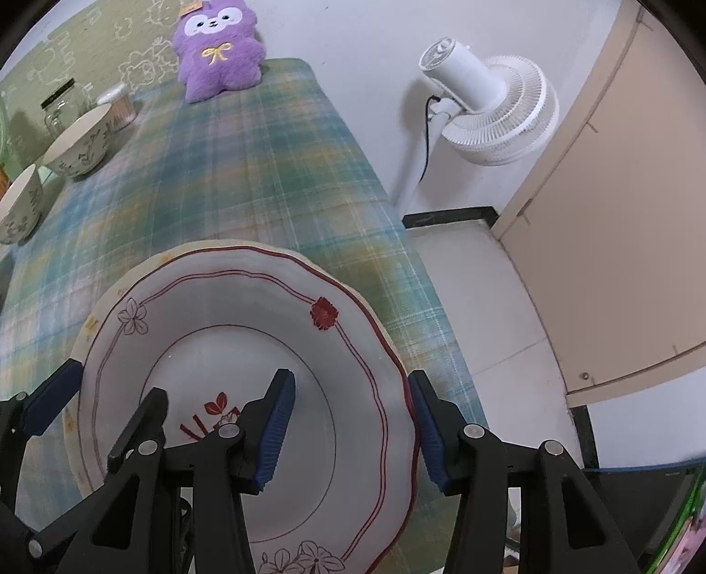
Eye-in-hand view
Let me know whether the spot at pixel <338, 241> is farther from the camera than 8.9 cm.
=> yes
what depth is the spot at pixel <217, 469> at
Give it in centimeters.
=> about 5 cm
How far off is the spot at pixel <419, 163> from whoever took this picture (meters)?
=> about 0.59 m
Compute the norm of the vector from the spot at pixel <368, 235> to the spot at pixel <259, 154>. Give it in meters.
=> about 0.14 m
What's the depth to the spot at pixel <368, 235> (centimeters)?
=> about 21 cm
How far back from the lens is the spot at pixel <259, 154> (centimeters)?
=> about 25 cm
